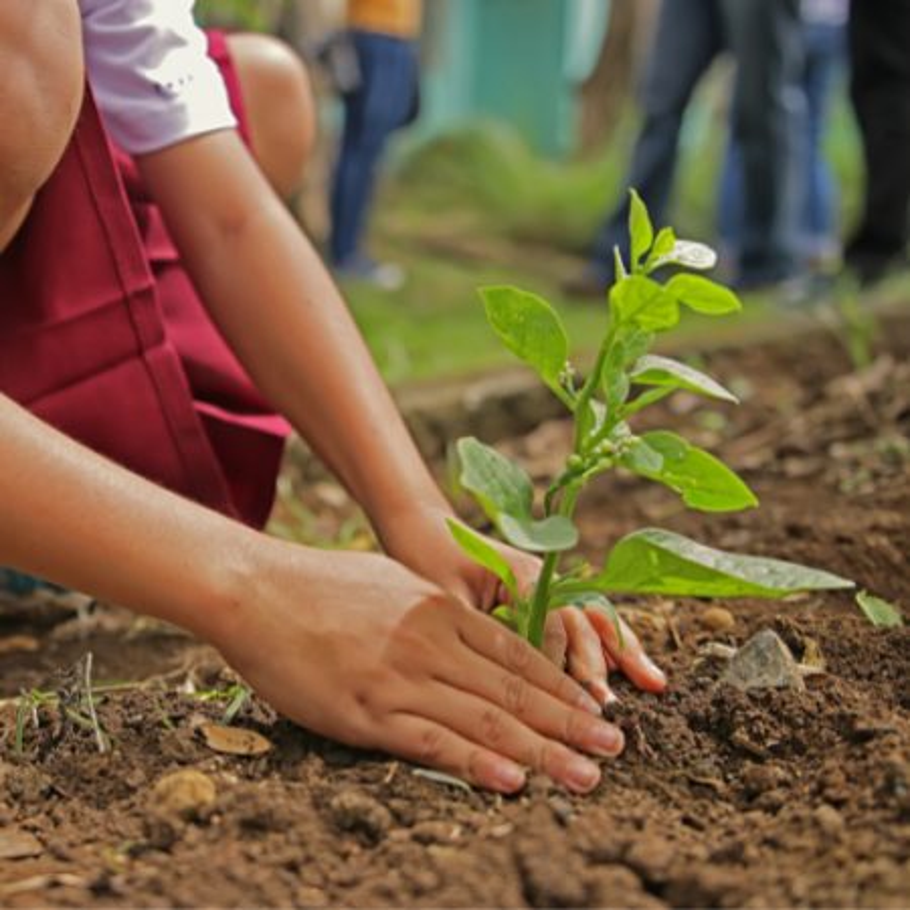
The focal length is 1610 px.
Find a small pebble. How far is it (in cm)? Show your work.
Position in the image: (183, 793)
Edge pixels: (152, 799), (213, 787)
Size in pixels = sqrt((213 - 152)^2 + (799 - 787)^2) = 62 px
Physical size ≈ 2.4 cm
Distance from the camera = focal length * physical size / size in pixels = 1610 * 2.4 / 62 = 62.3 cm
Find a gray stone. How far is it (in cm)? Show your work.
Position in the image: (763, 666)
Edge pixels: (729, 664), (797, 666)
Size in pixels = sqrt((797 - 729)^2 + (666 - 664)^2) = 68 px
Physical size ≈ 3.0 cm
Distance from the camera = focal length * physical size / size in pixels = 1610 * 3.0 / 68 = 71.0 cm
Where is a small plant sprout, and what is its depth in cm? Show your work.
Position in the image: (619, 449)
Edge pixels: (619, 627), (631, 195)
Size in pixels = sqrt((631 - 619)^2 + (627 - 195)^2) = 432 px
Physical size ≈ 17.0 cm
Distance from the camera = focal length * physical size / size in pixels = 1610 * 17.0 / 432 = 63.4 cm
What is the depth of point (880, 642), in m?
0.729
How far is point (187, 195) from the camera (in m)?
0.838
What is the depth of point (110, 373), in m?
0.842
